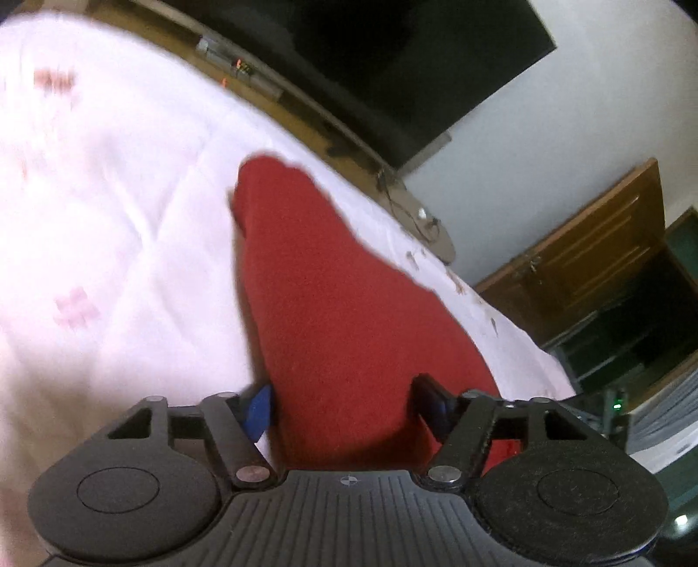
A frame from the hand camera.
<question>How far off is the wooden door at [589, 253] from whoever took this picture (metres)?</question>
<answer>1.491 m.</answer>
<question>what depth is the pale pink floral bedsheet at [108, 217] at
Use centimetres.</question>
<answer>13.3 cm.</answer>
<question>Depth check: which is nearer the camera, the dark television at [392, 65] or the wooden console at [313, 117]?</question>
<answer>The dark television.</answer>
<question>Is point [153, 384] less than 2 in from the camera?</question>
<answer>No.</answer>
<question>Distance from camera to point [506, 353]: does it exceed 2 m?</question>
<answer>No.</answer>
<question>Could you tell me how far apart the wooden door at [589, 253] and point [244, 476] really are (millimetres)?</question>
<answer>2004 mm.</answer>
